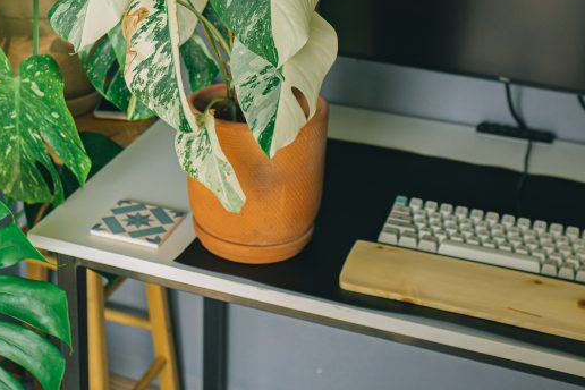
Input: For a two-finger grasp, how wide is the terracotta plant pot at x=263, y=192?
Output: 0.15 m
Input: Depth to the beige plant pot at x=20, y=32, please.
Output: Maybe 2.00 m.
Input: How long would the white keycap at x=490, y=256 be if I held it up to a ruler?
Output: Probably 0.11 m.
